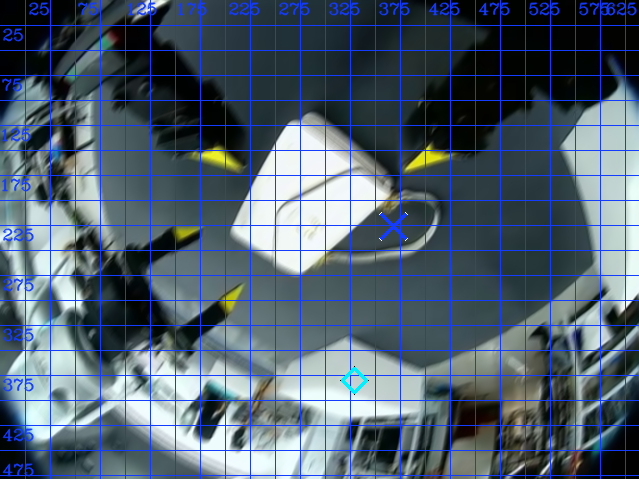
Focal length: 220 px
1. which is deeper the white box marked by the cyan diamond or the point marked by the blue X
The white box marked by the cyan diamond
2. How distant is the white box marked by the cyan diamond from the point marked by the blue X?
~389 millimetres
